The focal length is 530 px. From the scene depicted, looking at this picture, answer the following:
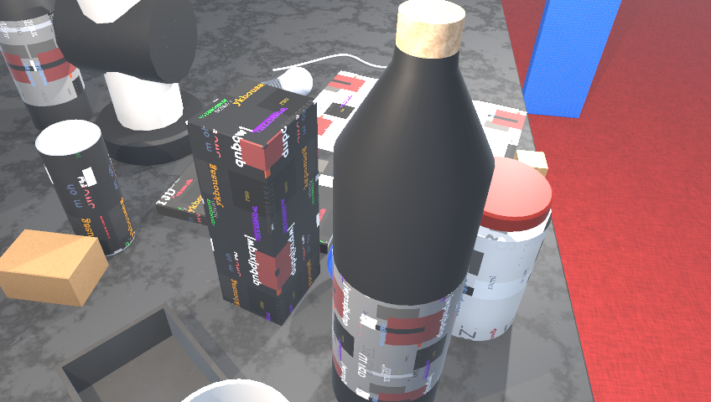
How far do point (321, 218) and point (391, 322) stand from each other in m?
0.260

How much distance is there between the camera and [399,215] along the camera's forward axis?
0.853 feet

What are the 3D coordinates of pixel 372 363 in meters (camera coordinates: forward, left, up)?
(0.351, -0.011, -0.109)

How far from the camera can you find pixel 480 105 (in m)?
0.782

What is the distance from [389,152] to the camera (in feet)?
0.827

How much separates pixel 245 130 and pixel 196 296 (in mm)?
211

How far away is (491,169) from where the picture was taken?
274mm

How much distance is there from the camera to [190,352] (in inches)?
17.01

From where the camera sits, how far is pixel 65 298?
0.478 metres

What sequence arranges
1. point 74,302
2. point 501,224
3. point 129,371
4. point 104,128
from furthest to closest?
point 104,128 > point 74,302 > point 129,371 > point 501,224

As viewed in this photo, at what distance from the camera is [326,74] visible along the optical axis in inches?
33.05

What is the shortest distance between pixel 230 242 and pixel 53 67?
39.5 centimetres

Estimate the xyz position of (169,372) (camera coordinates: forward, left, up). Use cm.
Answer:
(43.5, 15.4, -14.2)

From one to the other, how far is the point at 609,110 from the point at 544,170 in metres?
1.939

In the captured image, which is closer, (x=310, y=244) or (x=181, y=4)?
(x=310, y=244)

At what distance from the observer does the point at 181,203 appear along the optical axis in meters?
0.574

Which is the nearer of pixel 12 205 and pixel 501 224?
pixel 501 224

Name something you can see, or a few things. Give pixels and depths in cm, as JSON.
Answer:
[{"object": "box", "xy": [260, 194], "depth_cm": 37.6}, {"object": "can", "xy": [86, 182], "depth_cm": 46.9}, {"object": "bottle", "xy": [406, 213], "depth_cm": 25.9}, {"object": "bulb", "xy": [293, 81], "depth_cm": 74.9}]
